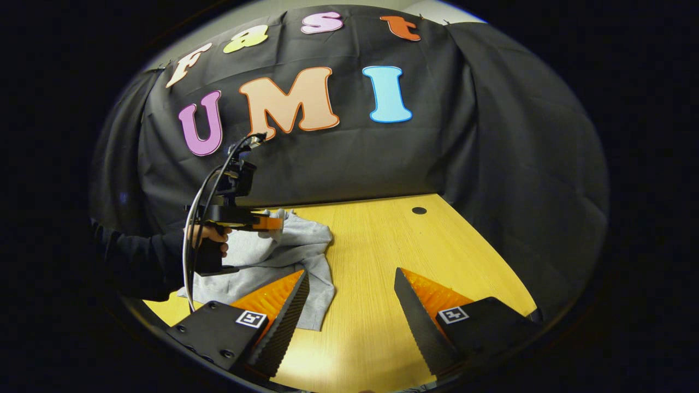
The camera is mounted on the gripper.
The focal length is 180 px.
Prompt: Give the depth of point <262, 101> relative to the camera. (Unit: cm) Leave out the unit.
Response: 52.3

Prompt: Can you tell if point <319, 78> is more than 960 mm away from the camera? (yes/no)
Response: no

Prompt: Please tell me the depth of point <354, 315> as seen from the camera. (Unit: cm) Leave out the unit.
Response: 26.3

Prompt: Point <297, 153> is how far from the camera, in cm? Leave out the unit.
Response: 66.4

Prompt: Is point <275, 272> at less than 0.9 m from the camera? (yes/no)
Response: yes

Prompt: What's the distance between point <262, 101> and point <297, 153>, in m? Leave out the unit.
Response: 0.304

